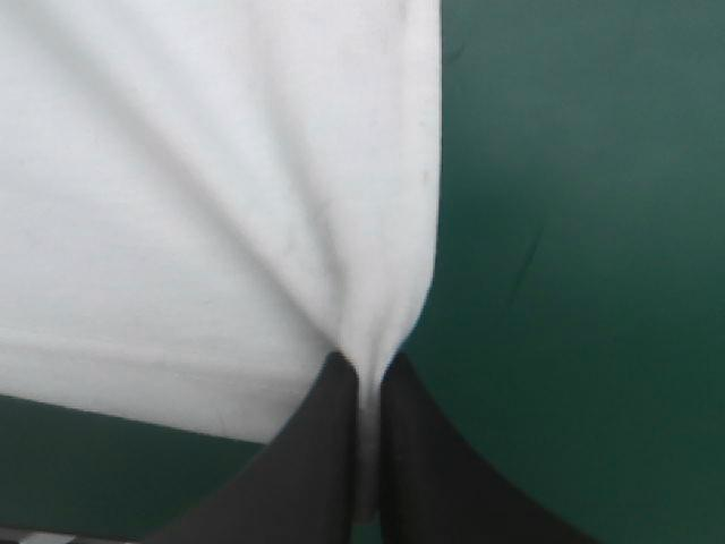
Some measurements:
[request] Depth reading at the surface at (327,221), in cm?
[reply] 18.0
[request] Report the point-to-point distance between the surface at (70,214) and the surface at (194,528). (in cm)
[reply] 15.6
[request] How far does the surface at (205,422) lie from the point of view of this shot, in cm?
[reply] 20.8
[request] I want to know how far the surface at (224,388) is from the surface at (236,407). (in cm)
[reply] 0.9
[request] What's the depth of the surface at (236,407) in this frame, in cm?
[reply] 20.4
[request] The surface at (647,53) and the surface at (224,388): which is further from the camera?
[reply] surface at (224,388)
